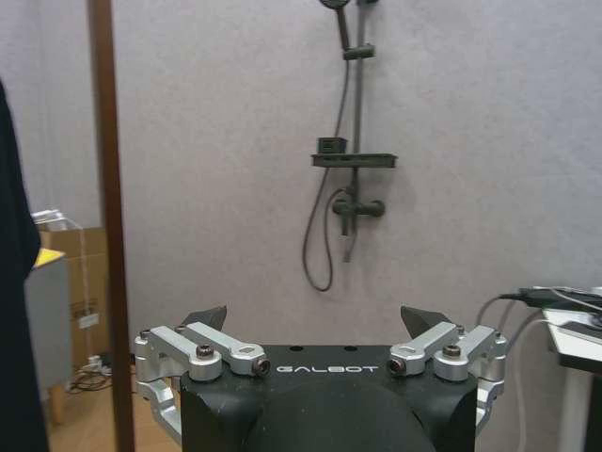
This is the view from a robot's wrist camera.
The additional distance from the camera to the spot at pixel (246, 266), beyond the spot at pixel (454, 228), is 0.4 m.
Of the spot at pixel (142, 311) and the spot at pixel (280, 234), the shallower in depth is the spot at pixel (280, 234).
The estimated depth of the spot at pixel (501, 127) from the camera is 1.1 m.
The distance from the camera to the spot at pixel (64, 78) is 2.2 m.
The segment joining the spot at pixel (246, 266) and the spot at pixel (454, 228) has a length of 0.9 m.
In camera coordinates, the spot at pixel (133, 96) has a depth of 1.9 m.
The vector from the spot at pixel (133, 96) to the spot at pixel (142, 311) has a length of 1.1 m.
